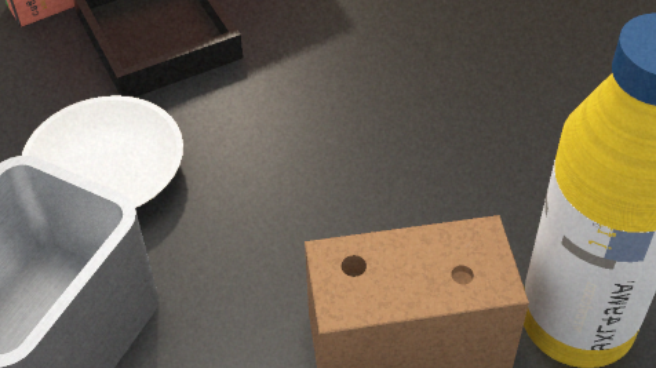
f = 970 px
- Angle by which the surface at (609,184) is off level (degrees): 69°
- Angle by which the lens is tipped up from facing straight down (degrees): 38°
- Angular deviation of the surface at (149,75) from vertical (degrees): 1°
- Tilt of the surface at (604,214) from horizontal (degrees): 90°
